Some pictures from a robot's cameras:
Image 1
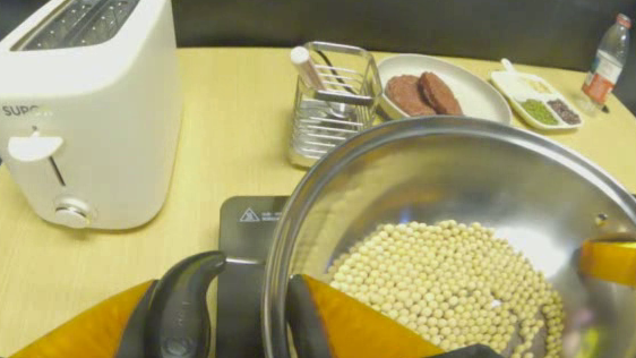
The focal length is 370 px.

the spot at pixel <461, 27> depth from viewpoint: 0.595 m
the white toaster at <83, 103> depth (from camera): 0.181 m
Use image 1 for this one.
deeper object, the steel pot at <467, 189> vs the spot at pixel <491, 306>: the steel pot at <467, 189>
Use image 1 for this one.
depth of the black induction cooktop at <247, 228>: 0.269 m
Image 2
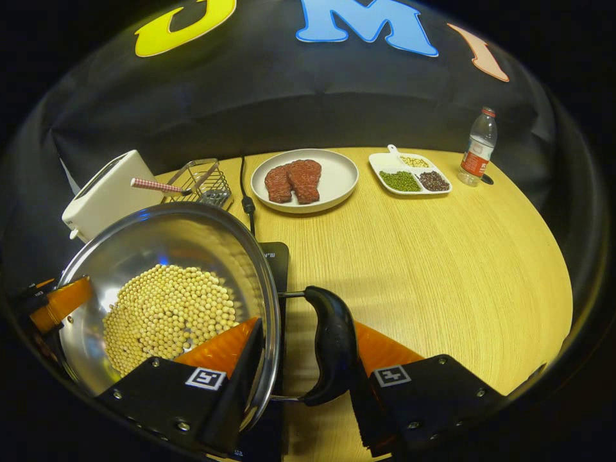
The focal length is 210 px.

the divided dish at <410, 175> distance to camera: 0.373 m
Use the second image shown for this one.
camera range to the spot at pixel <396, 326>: 0.203 m
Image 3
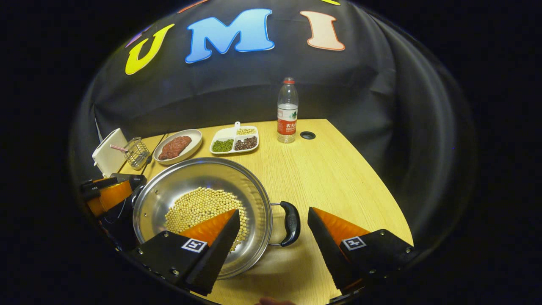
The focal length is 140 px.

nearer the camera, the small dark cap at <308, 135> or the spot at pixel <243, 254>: the spot at pixel <243, 254>
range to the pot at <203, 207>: 0.227 m
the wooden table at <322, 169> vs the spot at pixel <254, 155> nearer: the wooden table at <322, 169>
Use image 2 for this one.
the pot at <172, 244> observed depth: 0.189 m
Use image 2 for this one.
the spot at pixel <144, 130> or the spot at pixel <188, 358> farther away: the spot at pixel <144, 130>
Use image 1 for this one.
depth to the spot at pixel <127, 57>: 0.196 m
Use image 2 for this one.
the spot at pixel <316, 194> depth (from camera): 0.344 m
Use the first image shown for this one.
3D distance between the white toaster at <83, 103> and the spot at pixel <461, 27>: 0.649 m
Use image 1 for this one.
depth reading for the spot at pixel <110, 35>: 0.214 m
